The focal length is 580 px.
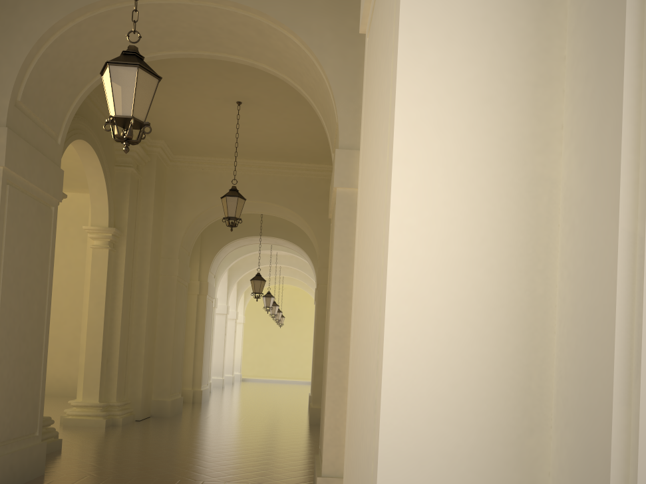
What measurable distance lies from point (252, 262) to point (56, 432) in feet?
64.8

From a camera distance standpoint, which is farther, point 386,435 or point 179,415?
point 179,415

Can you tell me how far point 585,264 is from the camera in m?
1.69

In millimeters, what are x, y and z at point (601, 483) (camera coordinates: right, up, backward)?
(732, -628, -1441)

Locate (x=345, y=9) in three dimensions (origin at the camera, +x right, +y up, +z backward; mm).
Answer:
(254, 2546, -6976)

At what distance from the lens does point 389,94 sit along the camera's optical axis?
2.14m

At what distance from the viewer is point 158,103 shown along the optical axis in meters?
12.2

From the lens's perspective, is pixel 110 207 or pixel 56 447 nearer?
pixel 56 447

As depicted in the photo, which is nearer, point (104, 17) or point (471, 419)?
point (471, 419)

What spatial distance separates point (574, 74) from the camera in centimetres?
193

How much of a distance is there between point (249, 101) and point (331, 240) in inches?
220

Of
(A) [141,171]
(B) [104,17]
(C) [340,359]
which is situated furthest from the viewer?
(A) [141,171]

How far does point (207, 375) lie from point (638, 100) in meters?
19.4

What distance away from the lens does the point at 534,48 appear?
2.01m

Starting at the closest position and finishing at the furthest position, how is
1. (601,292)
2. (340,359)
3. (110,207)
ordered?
(601,292) < (340,359) < (110,207)

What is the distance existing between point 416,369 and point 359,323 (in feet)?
2.98

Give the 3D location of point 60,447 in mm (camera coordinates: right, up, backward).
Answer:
(-4256, -3300, -9086)

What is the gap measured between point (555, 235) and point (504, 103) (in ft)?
1.51

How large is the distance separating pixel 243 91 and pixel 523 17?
9.92 meters

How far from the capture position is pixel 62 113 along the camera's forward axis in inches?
308

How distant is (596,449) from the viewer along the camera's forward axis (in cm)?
149

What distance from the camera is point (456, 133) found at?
195cm

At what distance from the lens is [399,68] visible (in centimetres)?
199
